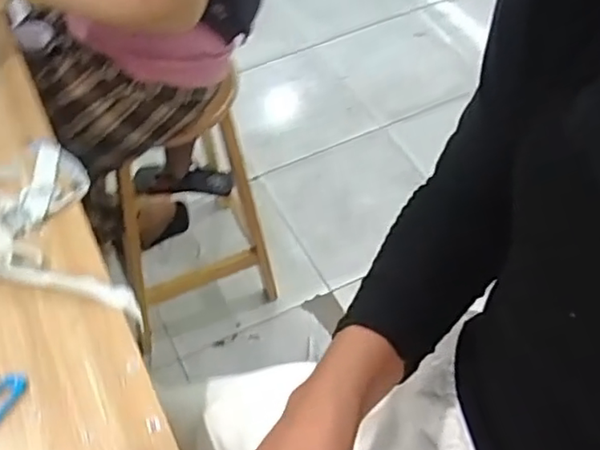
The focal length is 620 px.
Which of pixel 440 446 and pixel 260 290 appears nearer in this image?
pixel 440 446

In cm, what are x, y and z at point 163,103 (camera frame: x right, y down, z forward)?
(-19.9, -17.7, 88.8)

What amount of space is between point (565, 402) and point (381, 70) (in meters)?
1.867

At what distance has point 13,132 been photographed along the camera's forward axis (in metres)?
0.783

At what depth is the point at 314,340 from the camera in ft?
4.860

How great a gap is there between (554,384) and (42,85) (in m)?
0.778

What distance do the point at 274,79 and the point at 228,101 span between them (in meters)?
1.005

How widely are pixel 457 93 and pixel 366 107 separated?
10.92 inches

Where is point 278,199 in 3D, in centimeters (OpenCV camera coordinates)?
(-6.2, -7.1, 174.2)

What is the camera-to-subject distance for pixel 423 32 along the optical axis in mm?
2169

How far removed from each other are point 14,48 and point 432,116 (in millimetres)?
1317

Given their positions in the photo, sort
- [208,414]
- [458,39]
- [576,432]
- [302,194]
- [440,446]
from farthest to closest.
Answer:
[458,39] > [302,194] > [208,414] > [440,446] > [576,432]

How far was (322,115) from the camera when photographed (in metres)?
2.004

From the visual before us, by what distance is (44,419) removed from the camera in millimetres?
544

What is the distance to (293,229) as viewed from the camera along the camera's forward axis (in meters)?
1.696

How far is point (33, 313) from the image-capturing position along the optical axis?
0.601 m

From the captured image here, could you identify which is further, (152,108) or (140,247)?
(140,247)

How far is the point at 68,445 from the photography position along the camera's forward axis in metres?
0.537

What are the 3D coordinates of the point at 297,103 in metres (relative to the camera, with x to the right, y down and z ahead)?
(-0.013, -0.386, 1.990)

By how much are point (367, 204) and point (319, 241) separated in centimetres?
18.0

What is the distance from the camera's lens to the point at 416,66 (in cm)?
212.7

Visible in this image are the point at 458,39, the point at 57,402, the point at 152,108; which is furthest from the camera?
the point at 458,39

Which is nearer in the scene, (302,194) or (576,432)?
(576,432)
